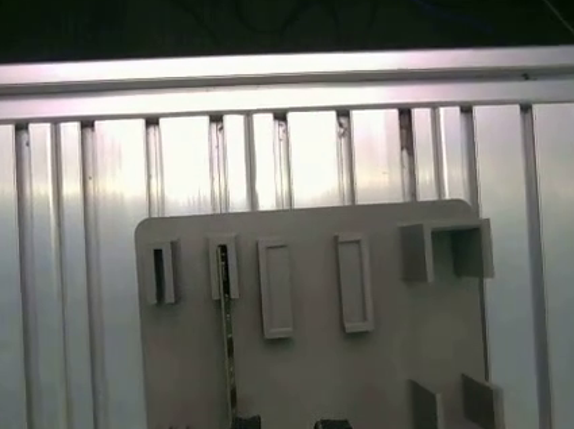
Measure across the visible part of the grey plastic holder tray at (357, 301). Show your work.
Actual size ≈ 20.6 cm
Edges: (146, 385), (484, 362)
Apparent size = √((484 - 146)² + (385 - 362)²) = 339 px
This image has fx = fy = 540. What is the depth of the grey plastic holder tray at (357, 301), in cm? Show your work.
Depth = focal length × actual size / apparent size = 540 × 20.6 / 339 = 32.8 cm
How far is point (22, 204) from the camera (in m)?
0.328
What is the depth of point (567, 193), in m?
0.342
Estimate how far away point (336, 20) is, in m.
1.163
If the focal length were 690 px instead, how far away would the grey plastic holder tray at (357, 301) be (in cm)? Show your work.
Depth = focal length × actual size / apparent size = 690 × 20.6 / 339 = 41.9 cm
